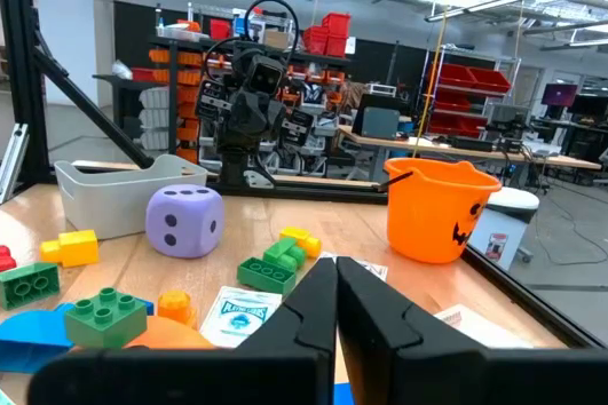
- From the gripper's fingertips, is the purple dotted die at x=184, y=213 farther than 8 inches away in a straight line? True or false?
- true
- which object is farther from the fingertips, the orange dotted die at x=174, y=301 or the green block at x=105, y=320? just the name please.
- the orange dotted die
